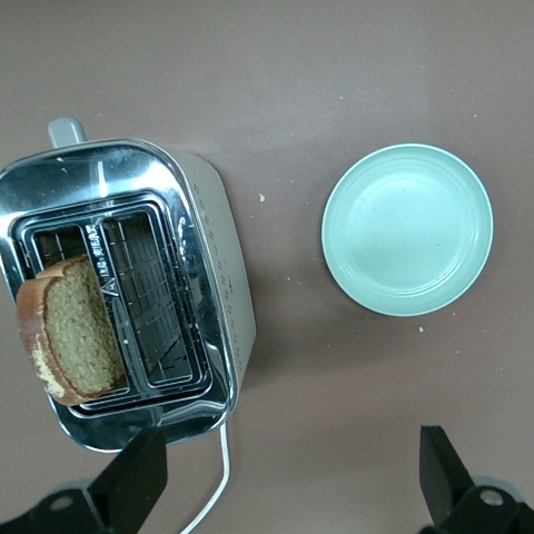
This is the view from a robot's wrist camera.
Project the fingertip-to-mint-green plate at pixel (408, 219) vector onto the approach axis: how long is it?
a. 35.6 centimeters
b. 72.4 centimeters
a. 35.6 centimeters

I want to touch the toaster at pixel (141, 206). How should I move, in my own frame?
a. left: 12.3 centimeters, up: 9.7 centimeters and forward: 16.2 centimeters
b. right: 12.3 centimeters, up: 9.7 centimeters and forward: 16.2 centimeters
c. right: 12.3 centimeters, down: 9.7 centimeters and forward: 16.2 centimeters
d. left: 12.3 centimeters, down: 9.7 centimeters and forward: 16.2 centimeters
a. left: 12.3 centimeters, up: 9.7 centimeters and forward: 16.2 centimeters

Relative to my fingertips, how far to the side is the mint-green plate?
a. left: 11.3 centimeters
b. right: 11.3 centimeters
b. right: 11.3 centimeters

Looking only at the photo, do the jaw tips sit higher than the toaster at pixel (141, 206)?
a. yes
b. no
b. no

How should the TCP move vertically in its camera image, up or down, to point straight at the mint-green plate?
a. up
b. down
a. up

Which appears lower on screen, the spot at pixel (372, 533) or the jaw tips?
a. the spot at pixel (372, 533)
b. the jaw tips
a. the spot at pixel (372, 533)

